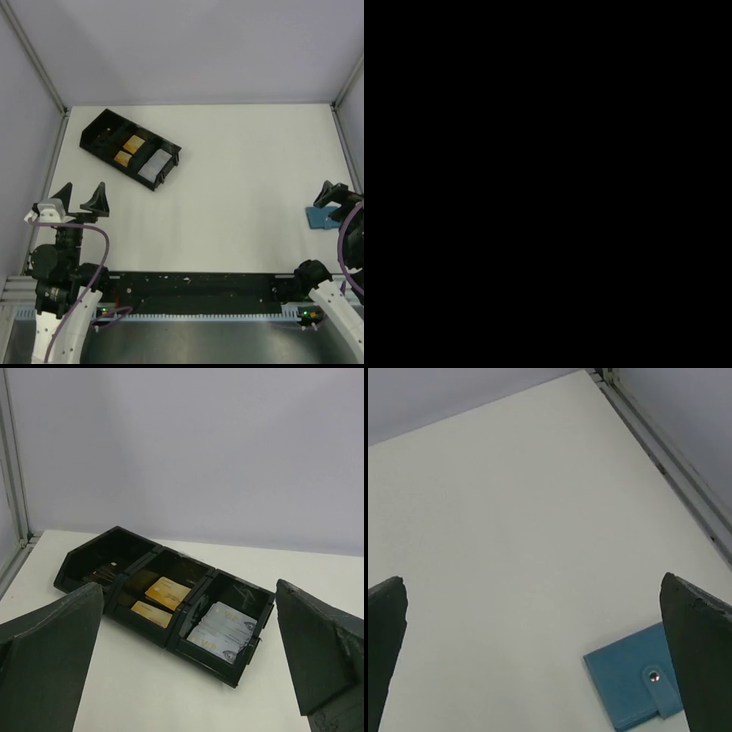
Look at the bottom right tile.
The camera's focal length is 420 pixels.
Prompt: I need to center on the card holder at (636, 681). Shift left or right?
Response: right

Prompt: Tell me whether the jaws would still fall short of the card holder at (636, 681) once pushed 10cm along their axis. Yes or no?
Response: no

